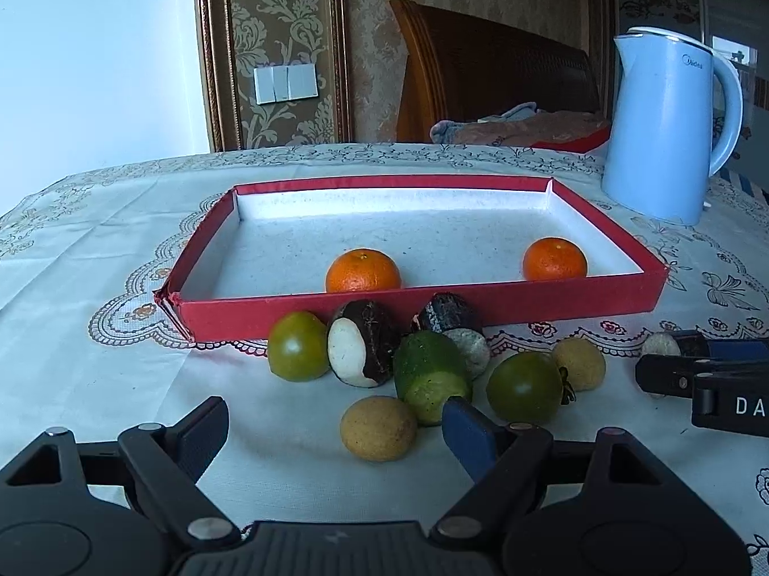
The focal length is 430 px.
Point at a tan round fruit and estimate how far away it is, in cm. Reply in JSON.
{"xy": [379, 428], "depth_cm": 16.0}
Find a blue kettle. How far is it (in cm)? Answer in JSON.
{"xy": [665, 122], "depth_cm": 34.9}
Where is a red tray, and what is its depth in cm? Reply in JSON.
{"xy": [414, 308], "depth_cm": 22.0}
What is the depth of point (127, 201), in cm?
48.6
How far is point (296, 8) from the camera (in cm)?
86.6
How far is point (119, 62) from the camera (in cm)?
71.9
